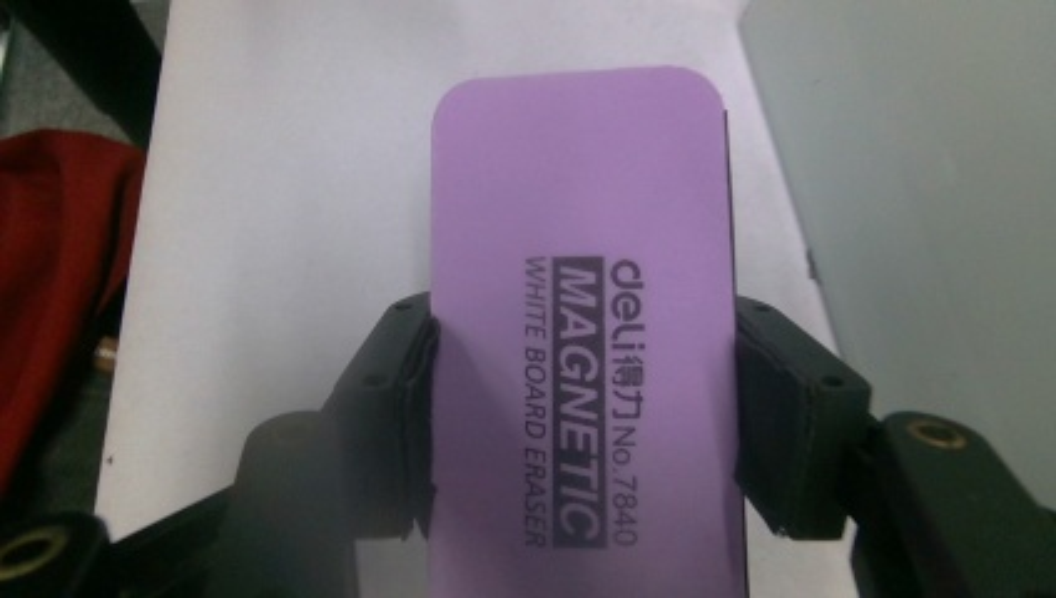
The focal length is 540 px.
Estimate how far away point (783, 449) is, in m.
0.073
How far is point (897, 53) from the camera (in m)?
0.124
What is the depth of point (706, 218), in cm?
8.3
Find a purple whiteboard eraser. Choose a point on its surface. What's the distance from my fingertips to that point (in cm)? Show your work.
Where the fingertips would meet: pixel (569, 330), depth ~ 11.2 cm
Purple whiteboard eraser: pixel (589, 504), depth ~ 8.4 cm
Forward = object depth - fingertip depth = 8.4 - 11.2 = -2.8 cm
Right of the fingertips ~ 0.1 cm
Down from the fingertips ~ 2.6 cm
Total distance = sqrt(forward**2 + right**2 + down**2) = sqrt((-2.8)**2 + 0.1**2 + 2.6**2) = 3.8 cm
